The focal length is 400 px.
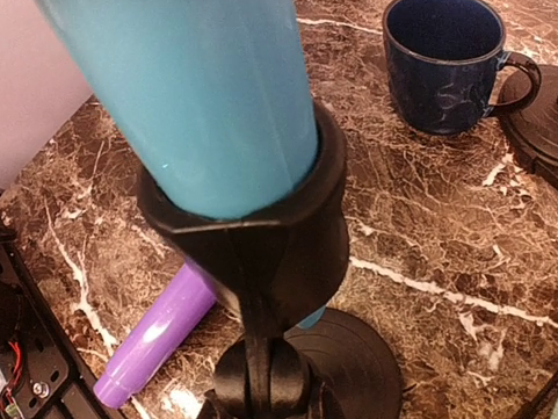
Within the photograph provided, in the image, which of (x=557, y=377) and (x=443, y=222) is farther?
(x=443, y=222)

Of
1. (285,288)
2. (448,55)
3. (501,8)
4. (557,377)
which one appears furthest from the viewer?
(501,8)

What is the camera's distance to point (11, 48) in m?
0.36

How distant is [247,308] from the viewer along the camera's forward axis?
8.5 centimetres

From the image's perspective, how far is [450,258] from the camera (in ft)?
0.82

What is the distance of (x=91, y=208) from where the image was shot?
1.144 feet

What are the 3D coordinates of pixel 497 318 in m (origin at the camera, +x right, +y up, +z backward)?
(0.141, -0.071, -0.225)

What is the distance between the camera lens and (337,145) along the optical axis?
2.92 inches

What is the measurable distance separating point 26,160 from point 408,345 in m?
0.49

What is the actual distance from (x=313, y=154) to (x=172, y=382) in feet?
0.79

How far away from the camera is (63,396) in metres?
0.27

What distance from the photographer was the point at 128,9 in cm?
3.8

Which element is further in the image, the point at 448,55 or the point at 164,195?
the point at 448,55

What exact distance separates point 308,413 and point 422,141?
0.856ft

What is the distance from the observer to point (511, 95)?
27.7cm

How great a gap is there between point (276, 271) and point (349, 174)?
232mm

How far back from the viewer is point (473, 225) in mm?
257

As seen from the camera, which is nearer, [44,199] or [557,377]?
[557,377]

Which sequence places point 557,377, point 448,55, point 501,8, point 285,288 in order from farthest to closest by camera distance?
point 501,8 > point 448,55 > point 557,377 > point 285,288

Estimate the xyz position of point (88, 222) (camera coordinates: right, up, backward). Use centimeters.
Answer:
(-17.7, -1.2, -34.2)

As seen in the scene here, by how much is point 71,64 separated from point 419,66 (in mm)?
414

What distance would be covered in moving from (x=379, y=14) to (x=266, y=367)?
1.307 feet

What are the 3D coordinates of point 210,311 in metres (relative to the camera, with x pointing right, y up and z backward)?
(-0.048, -0.073, -0.274)
